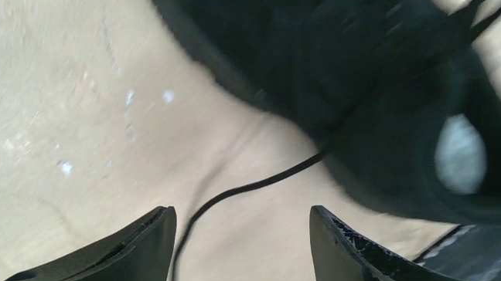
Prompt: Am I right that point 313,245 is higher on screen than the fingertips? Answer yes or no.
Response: No

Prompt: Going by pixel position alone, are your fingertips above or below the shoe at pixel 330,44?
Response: Below

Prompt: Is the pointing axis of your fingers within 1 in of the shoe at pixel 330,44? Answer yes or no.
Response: No

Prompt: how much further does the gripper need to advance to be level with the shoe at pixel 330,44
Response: 1.9 in

